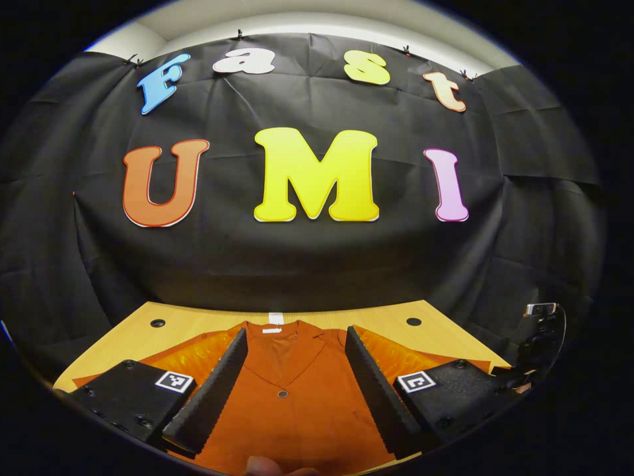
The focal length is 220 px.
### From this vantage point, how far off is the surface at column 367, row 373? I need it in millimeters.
89

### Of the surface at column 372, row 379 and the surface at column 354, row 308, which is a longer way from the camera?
surface at column 354, row 308

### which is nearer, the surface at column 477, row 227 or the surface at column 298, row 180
surface at column 298, row 180

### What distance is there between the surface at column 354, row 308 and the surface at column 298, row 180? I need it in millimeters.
497

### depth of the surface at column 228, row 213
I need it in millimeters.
532

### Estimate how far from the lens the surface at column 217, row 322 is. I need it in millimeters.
555

